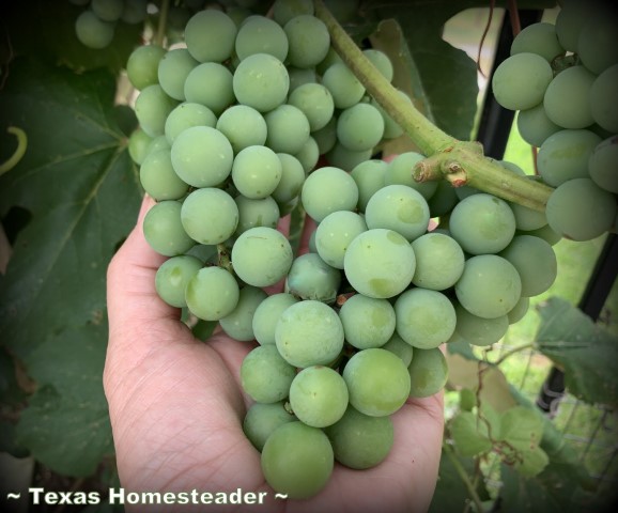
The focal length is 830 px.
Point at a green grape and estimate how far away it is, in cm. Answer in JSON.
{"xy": [297, 460], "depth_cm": 20.4}
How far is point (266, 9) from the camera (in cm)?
26.9
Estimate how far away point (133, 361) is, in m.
0.26
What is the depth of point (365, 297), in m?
0.22
